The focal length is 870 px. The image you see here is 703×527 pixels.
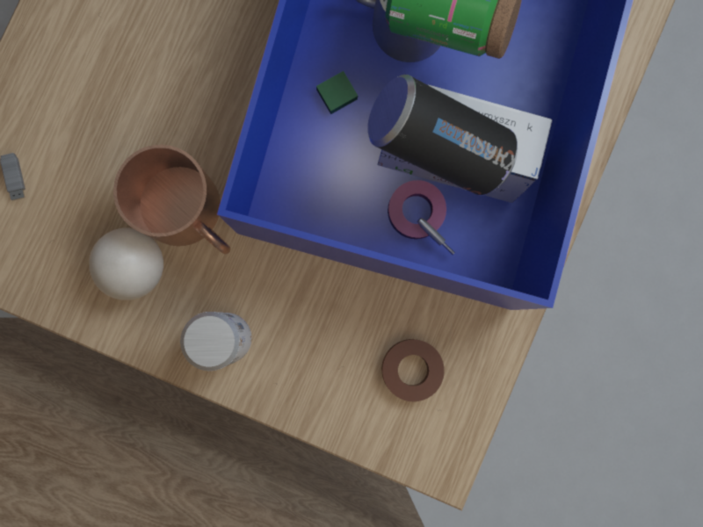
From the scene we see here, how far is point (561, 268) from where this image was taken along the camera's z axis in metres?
0.752

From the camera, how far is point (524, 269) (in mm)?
885

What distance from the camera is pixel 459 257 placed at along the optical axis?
918 millimetres

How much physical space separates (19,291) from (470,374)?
479 millimetres

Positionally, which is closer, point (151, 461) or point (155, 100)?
point (151, 461)

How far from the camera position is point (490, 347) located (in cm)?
91.6

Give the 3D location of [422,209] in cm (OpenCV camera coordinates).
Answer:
(7.5, -5.7, 92.0)

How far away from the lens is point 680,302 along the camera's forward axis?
160.0cm

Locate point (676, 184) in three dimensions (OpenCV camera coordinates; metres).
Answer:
(0.602, -0.146, 1.614)

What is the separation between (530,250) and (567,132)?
123 mm

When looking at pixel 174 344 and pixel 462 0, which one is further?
pixel 174 344

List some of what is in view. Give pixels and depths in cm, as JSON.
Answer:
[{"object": "block", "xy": [337, 92], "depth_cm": 90.9}, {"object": "plug", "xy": [434, 234], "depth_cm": 89.1}, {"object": "can", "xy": [442, 135], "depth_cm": 72.6}]

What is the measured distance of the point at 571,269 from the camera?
5.243 ft

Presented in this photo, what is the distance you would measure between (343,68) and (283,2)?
176mm

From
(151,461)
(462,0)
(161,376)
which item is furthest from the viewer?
(161,376)

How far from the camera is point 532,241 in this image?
34.81 inches

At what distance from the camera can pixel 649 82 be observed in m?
1.625

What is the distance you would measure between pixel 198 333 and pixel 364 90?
0.327 metres
